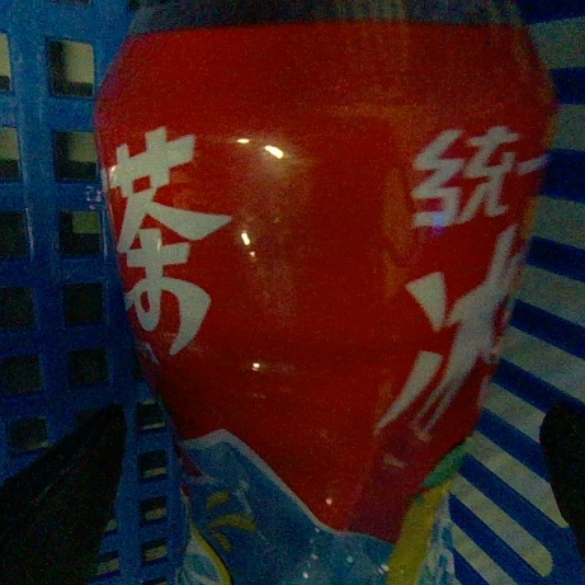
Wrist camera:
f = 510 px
Determine the lateral and vertical displacement of the end effector required to align it with the blue slotted plastic basket seen at 3,212 in the gripper's own frame. Answer in a sentence.
Answer:
To point right at the blue slotted plastic basket seen at 3,212, I need to shift 6.0 centimetres to the left and 3.9 centimetres up.
How much does the wrist need to advance for the fingertips to be even with the blue slotted plastic basket seen at 3,212? Answer in a sentence.
Answer:
Along where the gripper points, the separation between its tips and the blue slotted plastic basket seen at 3,212 is 1.2 centimetres.
